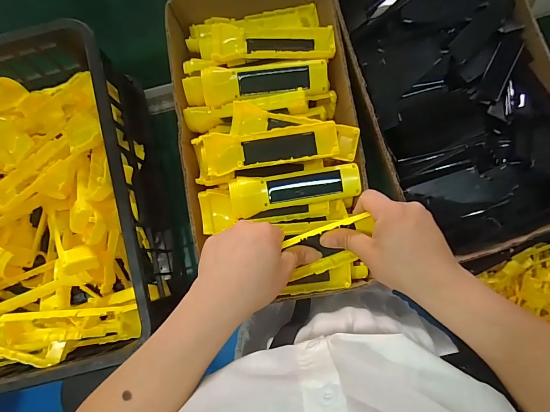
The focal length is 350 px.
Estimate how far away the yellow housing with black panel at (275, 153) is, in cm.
43.5
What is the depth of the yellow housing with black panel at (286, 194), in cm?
42.2
